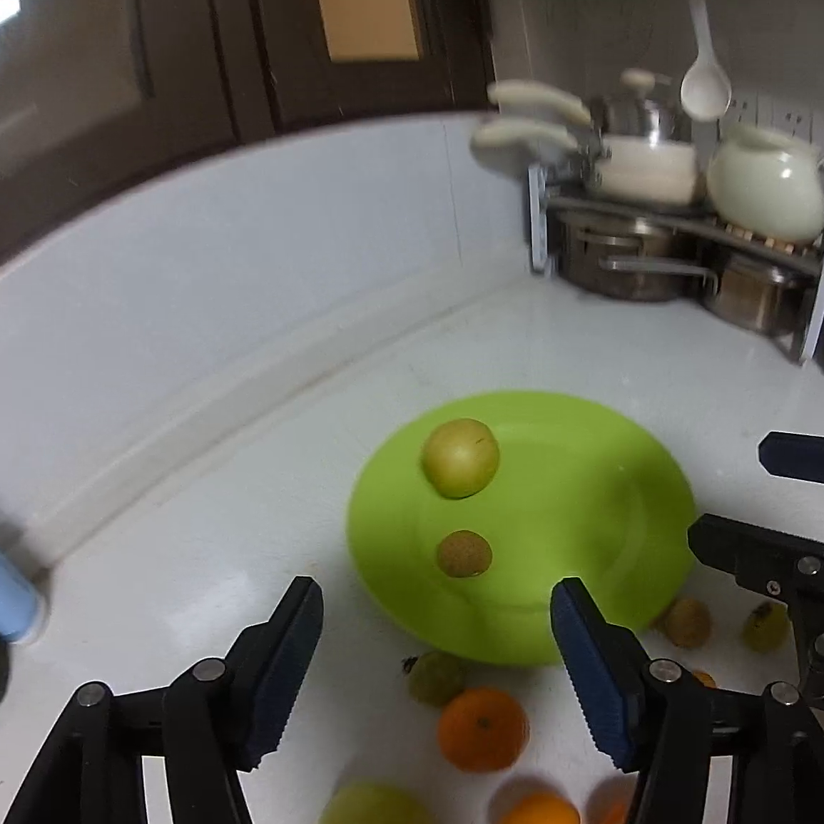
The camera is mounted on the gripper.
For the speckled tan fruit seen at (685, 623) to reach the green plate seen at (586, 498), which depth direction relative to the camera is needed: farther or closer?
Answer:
Farther
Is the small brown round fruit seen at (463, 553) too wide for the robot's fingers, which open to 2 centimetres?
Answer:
Yes
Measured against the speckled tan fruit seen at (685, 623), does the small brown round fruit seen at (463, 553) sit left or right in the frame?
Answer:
Left
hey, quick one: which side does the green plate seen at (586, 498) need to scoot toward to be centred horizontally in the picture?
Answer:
Left
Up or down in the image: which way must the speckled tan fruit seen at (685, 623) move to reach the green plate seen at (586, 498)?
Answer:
Up
